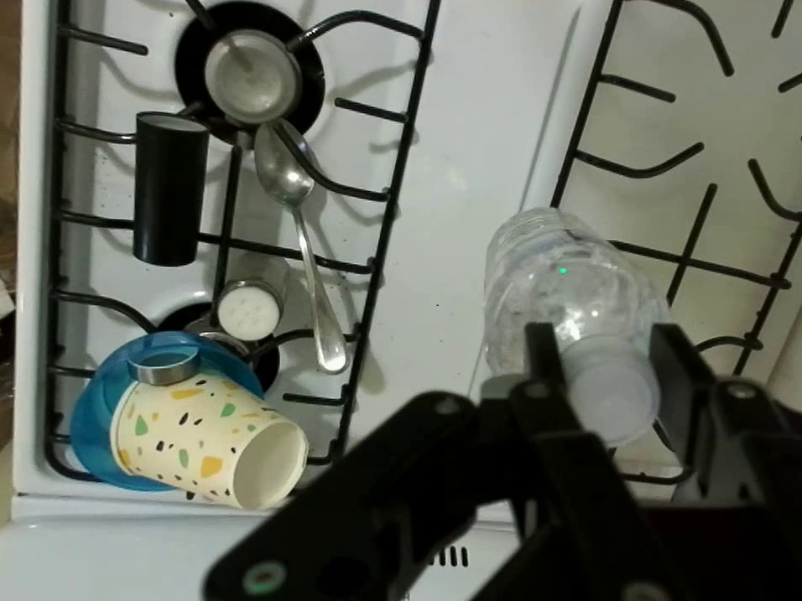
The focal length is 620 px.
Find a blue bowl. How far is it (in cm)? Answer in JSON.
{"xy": [96, 427], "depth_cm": 42.2}
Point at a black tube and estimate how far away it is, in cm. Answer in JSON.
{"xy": [169, 190], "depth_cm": 38.8}
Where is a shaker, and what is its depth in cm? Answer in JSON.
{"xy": [250, 313], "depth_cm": 42.5}
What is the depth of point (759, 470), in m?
0.095
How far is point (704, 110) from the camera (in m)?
0.470
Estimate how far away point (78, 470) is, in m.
0.511
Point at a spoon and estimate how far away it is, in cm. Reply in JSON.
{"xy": [315, 286], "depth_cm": 46.2}
